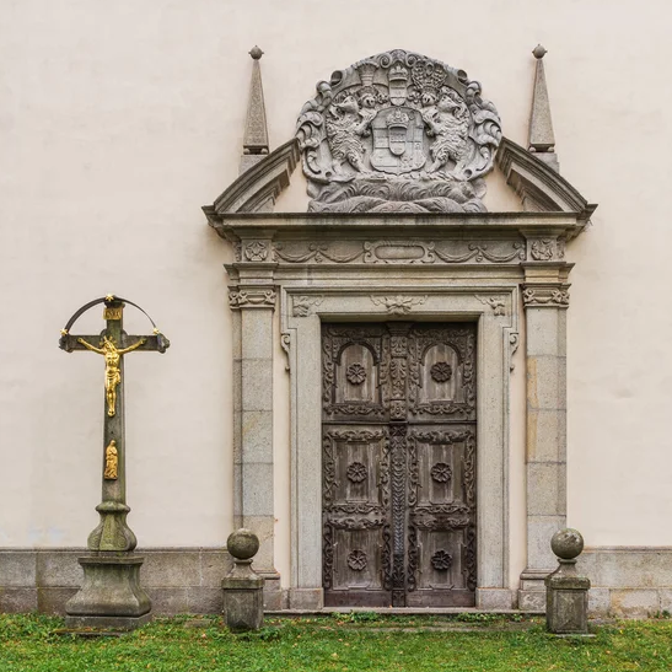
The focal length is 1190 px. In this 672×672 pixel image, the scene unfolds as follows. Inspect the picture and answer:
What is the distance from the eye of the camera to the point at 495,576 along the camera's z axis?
10253 millimetres

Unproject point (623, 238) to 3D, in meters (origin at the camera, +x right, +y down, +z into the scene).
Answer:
(2.52, -0.85, 10.44)

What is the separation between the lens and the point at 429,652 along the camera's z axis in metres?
8.61

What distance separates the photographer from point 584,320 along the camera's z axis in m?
10.4

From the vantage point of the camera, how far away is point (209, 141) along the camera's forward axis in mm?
10508

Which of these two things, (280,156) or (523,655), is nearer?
(523,655)

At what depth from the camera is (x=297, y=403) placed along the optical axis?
33.9 ft

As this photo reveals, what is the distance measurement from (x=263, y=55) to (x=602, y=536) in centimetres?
514

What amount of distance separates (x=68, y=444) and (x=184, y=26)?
3.82 meters

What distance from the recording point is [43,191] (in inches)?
414

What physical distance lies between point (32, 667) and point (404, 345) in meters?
4.16

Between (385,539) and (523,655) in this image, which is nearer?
(523,655)

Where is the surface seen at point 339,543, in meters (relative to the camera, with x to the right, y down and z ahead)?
(0.03, 1.83, 10.51)

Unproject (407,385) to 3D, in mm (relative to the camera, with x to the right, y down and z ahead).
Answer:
(629, 434, 10524)

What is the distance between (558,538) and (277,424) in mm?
2616

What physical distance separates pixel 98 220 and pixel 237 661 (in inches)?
165

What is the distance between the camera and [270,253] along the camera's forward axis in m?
10.3

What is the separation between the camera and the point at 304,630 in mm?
9385

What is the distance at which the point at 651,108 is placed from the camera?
1048 cm

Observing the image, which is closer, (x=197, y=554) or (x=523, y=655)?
(x=523, y=655)

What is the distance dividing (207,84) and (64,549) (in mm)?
4254
